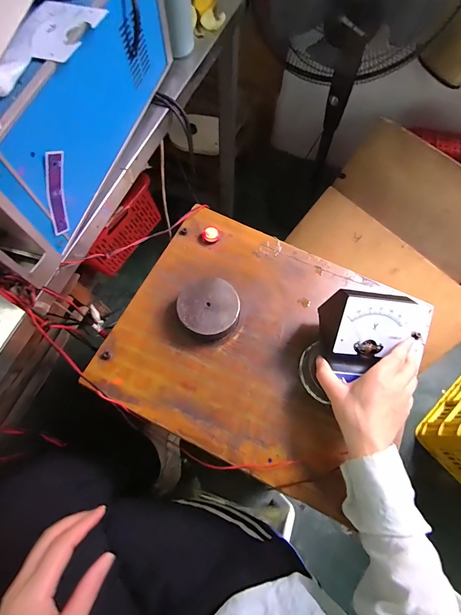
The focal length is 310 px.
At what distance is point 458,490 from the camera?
1018 millimetres

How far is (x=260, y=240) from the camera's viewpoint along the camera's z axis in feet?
1.81

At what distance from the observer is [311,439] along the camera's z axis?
1.393 ft

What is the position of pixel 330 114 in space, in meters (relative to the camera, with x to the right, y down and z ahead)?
(0.328, -0.634, 1.022)

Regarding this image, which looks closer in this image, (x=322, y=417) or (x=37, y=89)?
(x=37, y=89)

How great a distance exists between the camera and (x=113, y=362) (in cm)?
46.1

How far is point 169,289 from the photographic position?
502 millimetres

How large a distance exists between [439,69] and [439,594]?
1.13 m

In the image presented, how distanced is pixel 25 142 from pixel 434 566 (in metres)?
0.56

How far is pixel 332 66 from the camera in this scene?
0.84 meters

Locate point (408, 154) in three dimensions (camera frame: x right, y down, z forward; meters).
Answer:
(0.518, -0.446, 0.905)

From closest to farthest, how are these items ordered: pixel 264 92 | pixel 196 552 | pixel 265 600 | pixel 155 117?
pixel 265 600 → pixel 196 552 → pixel 155 117 → pixel 264 92

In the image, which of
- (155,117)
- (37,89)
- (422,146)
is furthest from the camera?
(422,146)

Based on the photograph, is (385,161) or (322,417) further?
(385,161)

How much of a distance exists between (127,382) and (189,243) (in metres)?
0.25

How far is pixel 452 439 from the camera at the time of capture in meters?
0.93

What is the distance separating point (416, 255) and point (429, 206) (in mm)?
143

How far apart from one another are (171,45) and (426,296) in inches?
35.92

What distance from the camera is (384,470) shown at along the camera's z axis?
1.076 feet

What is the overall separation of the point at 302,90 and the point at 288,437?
4.103 feet

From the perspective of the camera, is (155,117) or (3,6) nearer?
(3,6)

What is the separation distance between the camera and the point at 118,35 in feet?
1.25

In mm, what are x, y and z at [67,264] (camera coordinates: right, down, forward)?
(-212, -55, 404)
